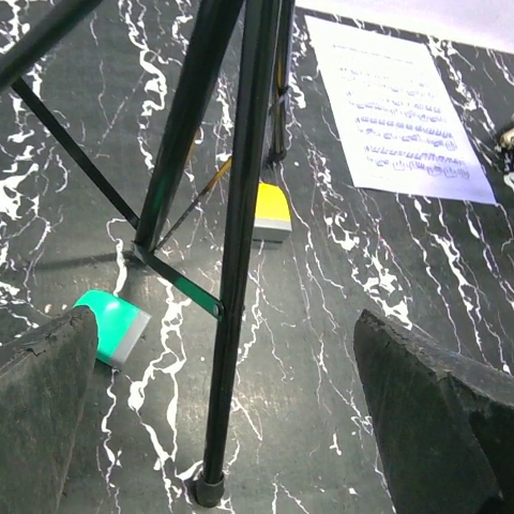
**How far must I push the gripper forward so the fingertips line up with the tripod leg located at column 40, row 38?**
I'd say 6.1 inches.

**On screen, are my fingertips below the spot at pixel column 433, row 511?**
No.

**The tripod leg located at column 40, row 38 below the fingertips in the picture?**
No.

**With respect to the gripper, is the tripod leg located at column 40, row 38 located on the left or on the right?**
Confirmed: left.

